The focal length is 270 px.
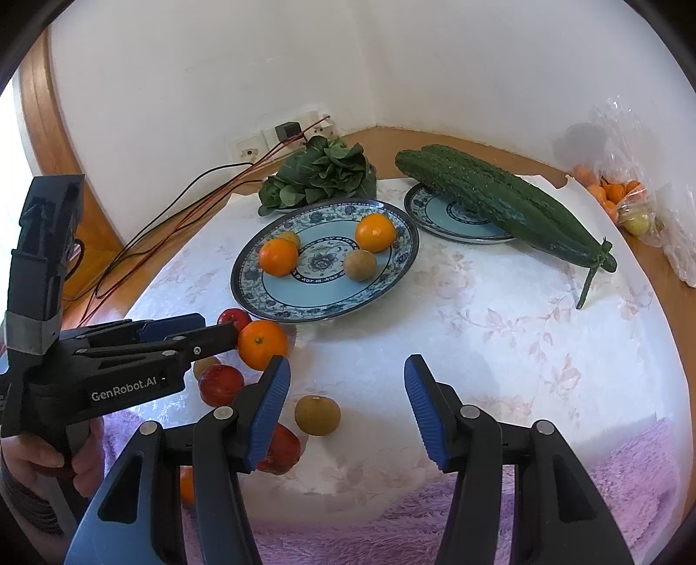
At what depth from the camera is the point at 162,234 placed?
1.481ft

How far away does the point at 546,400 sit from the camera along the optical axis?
119 millimetres

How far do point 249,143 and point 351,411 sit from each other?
2.007ft

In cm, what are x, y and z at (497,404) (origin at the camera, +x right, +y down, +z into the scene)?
(8.6, 6.5, 12.8)

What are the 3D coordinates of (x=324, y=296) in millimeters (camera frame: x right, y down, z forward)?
(-20, 4, 213)

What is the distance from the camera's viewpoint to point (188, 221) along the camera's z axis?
44.6 cm

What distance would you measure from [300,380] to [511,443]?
13.5cm

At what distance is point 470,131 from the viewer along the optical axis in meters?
0.454

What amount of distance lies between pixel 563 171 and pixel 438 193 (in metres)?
0.287

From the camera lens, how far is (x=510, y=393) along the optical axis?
0.130m

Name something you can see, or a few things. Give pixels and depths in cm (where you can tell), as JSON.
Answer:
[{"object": "blue patterned plate", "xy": [279, 304], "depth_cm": 21.3}, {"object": "long green cucumber", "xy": [500, 204], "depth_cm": 18.8}, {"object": "purple fuzzy mat", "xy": [609, 500]}]

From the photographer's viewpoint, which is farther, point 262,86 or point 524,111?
point 262,86

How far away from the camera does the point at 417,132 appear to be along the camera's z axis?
56.3cm

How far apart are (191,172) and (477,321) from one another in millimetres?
621

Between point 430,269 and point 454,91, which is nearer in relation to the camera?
point 430,269

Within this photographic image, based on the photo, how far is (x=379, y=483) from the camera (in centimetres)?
11.3

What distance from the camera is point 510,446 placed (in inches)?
2.41

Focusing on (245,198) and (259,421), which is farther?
(245,198)
